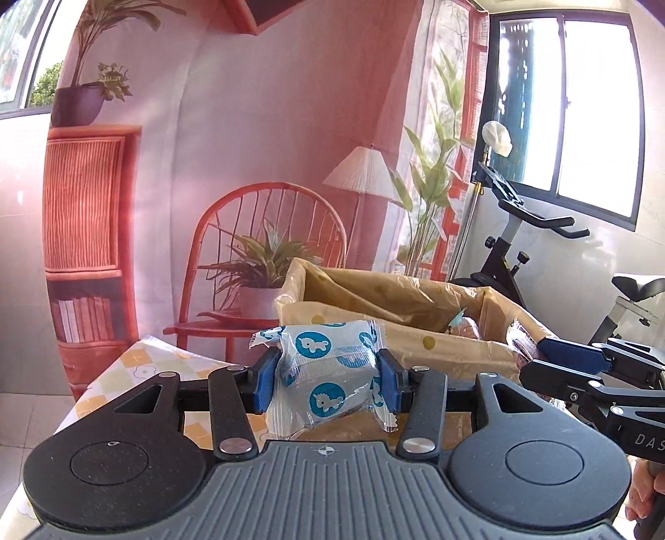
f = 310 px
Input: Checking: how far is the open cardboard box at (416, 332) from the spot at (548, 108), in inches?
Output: About 71.3 inches
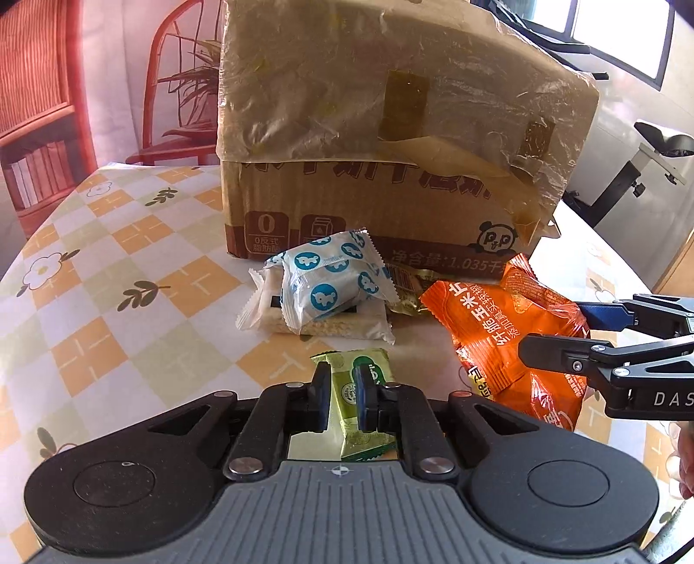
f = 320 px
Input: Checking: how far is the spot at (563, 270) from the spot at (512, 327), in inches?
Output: About 10.3 inches
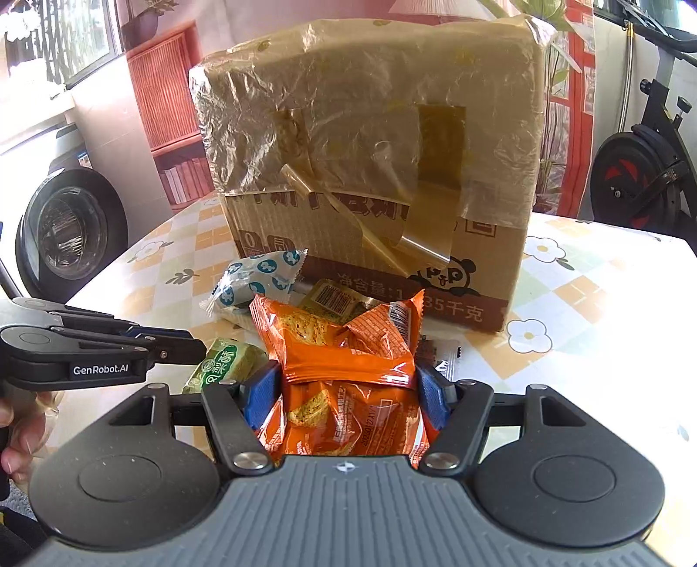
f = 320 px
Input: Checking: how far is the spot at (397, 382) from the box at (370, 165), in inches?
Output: About 5.6 inches
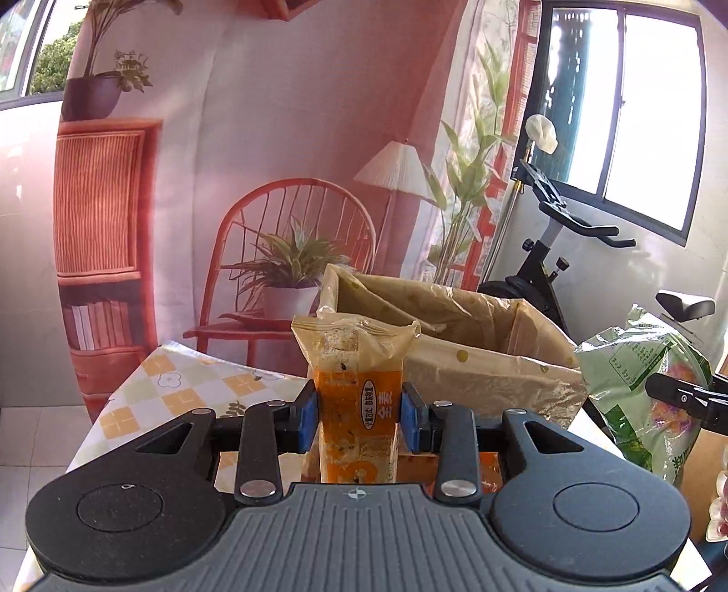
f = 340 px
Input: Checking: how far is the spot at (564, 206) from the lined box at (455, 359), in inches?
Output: About 49.0 inches
